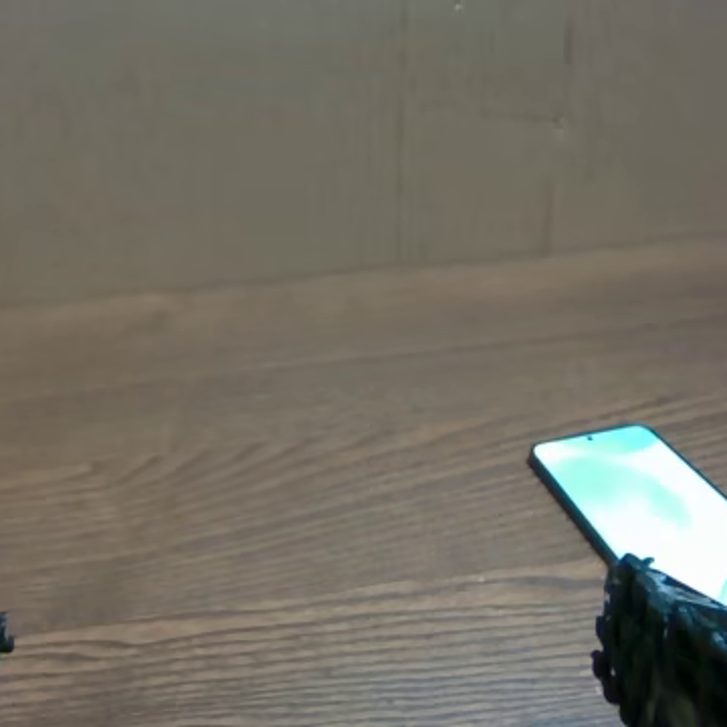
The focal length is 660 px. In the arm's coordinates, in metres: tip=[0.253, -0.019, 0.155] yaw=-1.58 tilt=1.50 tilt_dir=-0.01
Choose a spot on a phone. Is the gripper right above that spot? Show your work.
Phone: pixel (639, 497)
Where the gripper would land: below the picture
Gap right in the picture ≈ 0.163 m
Gap up in the picture ≈ 0.187 m
Picture right, in the arm's axes = (cos(yaw), sin(yaw)) = (cos(-1.58), sin(-1.58)) = (-0.009, -1.000)
Picture up, in the arm's axes = (-sin(yaw), cos(yaw)) = (1.000, -0.009)
Move = gap right × picture right + gap up × picture up = 0.163 × (-0.009, -1.000) + 0.187 × (1.000, -0.009) = (0.186, -0.165) m
Goal = tip + move = (0.253, -0.019) + (0.186, -0.165) = (0.439, -0.184) m
Distance to move = √(0.186² + (-0.165)²) = 0.249 m
Lined up (within 0.02 m)? 0.249 ≥ 0.02, so no
